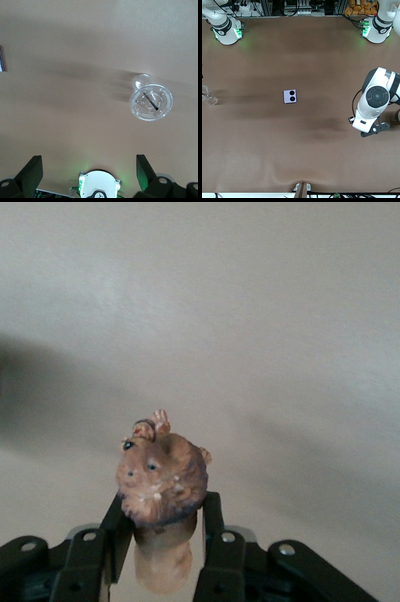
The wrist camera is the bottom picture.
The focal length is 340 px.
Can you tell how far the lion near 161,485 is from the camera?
11 centimeters.
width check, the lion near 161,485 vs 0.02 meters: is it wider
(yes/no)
Yes.
